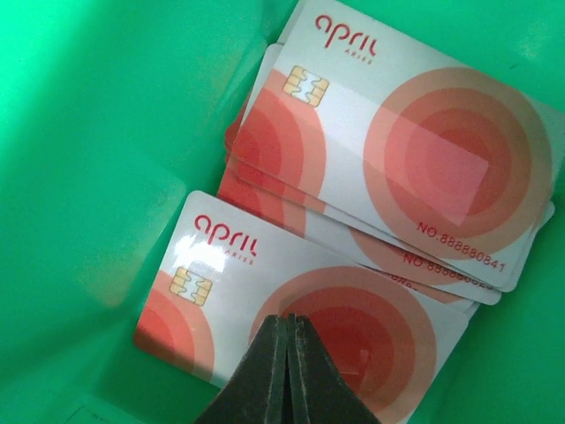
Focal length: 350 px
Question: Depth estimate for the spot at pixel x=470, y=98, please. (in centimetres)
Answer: roughly 9.7 cm

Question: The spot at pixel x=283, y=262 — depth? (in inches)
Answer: roughly 4.0 in

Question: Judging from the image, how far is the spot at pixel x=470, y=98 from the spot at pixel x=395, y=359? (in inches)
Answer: roughly 3.1 in

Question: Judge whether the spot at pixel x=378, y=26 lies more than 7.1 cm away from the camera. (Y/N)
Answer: Y

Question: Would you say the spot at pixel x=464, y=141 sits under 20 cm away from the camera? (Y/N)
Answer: Y

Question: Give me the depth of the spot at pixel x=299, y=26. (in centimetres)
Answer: roughly 10.0 cm

